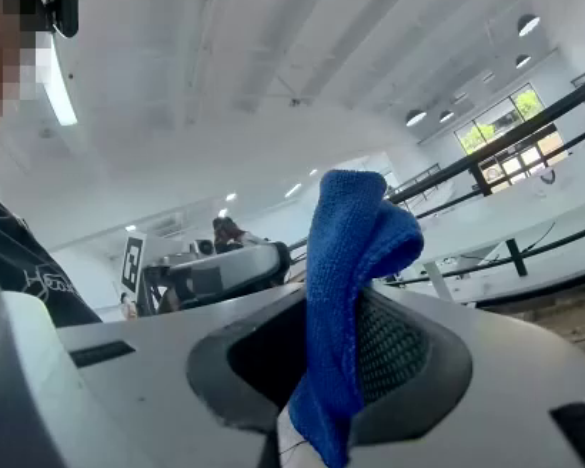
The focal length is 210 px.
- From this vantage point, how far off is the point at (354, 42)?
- It's 3.18 m away.
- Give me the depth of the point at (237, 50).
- That's 2.87 m.
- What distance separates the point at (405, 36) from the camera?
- That's 3.17 m.
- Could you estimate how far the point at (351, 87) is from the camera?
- Estimated at 4.77 m.
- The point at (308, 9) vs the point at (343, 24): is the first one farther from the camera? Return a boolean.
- false
